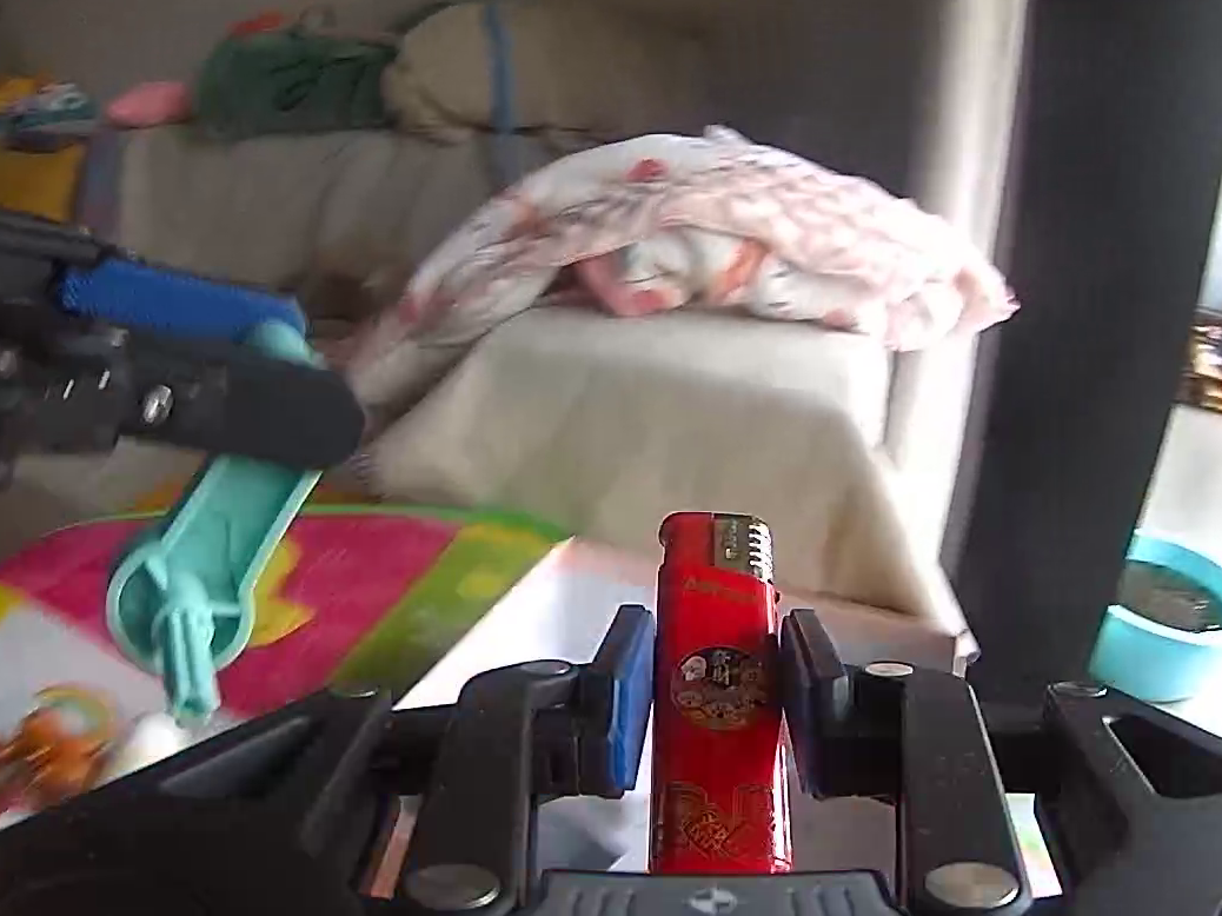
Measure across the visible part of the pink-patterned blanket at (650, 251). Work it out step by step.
Actual span: about 39.4 cm
Edge pixels: (416, 272), (951, 226)
Span in pixels = sqrt((951 - 416)^2 + (272 - 226)^2) = 537 px
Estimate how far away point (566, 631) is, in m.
0.431
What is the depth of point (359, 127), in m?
1.171
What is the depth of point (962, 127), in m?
0.751
